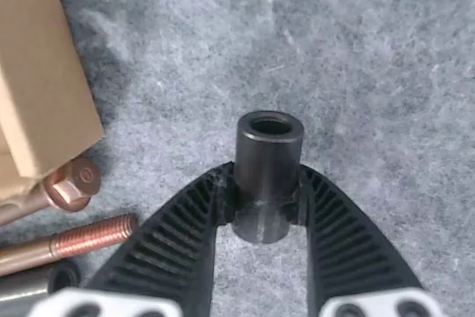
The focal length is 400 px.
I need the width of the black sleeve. Around 19 millimetres.
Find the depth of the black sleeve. Around 106 millimetres.
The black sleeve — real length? Around 39 millimetres.
